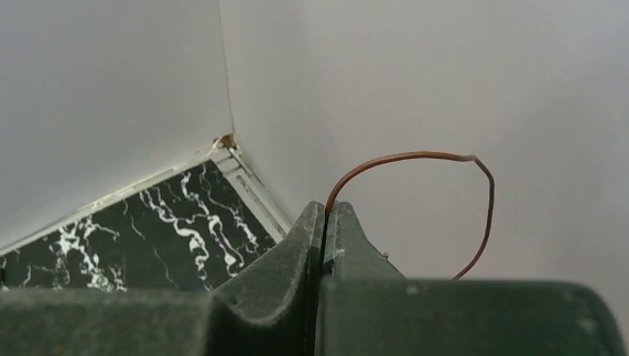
Between pixel (427, 2) and pixel (370, 99), the one more in the foreground is pixel (427, 2).
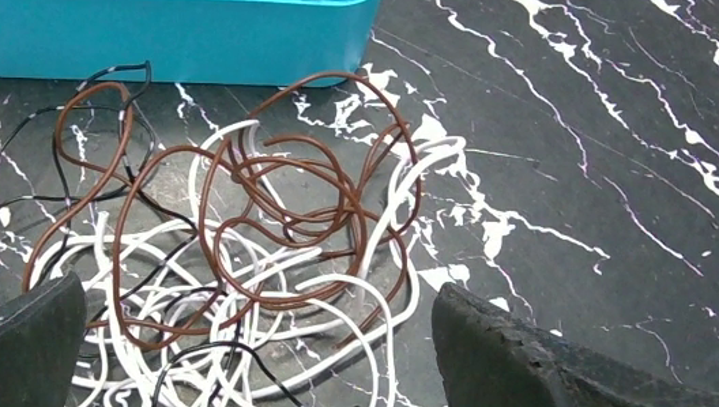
Between pixel (583, 87) and pixel (79, 327), the one more in the foreground is pixel (79, 327).
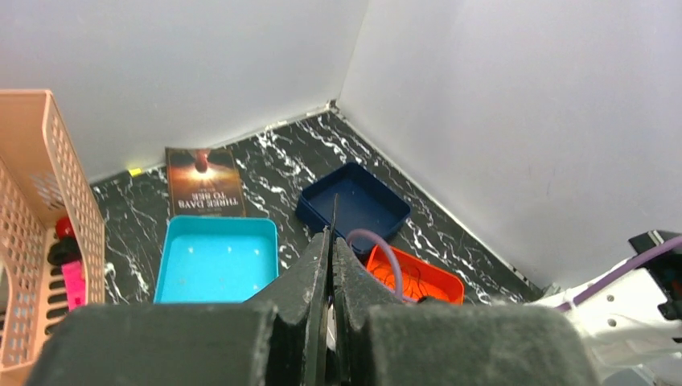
Between pixel (356, 200) and pixel (275, 295), the one more in the foreground is pixel (275, 295).
